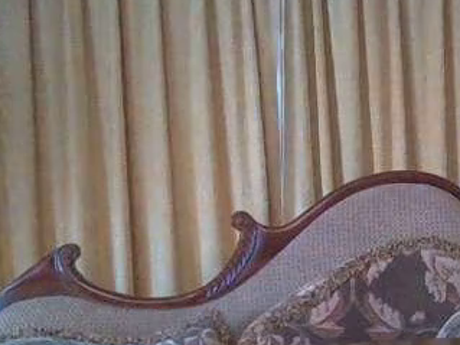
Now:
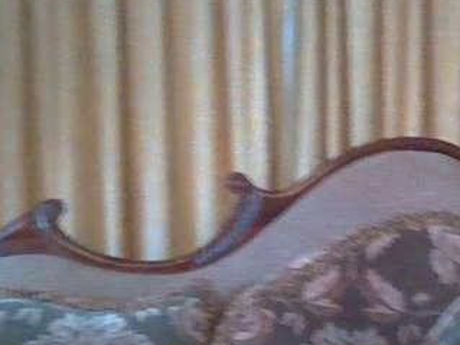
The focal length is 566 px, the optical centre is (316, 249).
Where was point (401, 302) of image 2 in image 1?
[399, 321]
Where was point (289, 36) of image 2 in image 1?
[280, 84]
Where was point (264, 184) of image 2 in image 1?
[265, 220]
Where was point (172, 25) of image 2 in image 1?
[171, 78]
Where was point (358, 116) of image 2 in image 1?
[347, 154]
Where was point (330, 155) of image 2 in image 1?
[325, 191]
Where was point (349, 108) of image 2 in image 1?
[339, 147]
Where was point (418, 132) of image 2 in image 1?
[405, 166]
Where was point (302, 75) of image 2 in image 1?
[293, 119]
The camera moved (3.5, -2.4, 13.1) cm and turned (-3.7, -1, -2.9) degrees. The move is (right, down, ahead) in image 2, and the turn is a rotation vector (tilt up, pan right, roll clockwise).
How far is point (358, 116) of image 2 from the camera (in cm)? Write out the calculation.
Same point in image 1: (347, 154)
Lens distortion: small
With the camera's turn undone = (347, 154) rotated by (3.7, 1, 2.9) degrees = (363, 118)
Parallax in x = 363 - 358 = 5 px, too small to triangulate
Depth ~ 220.6 cm
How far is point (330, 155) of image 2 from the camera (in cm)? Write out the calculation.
Same point in image 1: (325, 191)
Lens distortion: small
With the camera's turn undone = (325, 191) rotated by (3.7, 1, 2.9) degrees = (339, 155)
Parallax in x = 339 - 330 = 9 px, too small to triangulate
Depth ~ 218.8 cm
